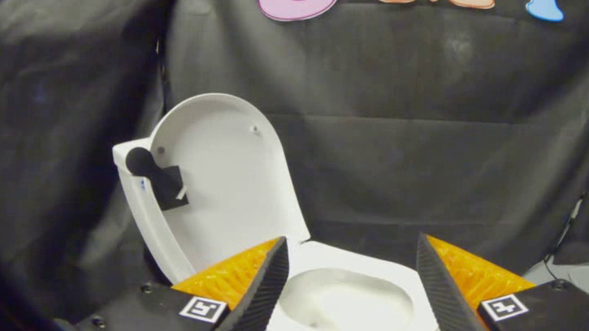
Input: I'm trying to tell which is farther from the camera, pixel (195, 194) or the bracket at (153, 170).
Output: pixel (195, 194)
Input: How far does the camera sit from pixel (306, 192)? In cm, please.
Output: roughly 82.7 centimetres
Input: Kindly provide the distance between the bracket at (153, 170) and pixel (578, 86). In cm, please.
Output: roughly 113.2 centimetres
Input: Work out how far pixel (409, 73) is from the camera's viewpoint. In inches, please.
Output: roughly 24.0 inches
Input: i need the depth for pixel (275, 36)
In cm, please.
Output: roughly 69.3 centimetres
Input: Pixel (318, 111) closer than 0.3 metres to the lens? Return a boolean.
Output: false
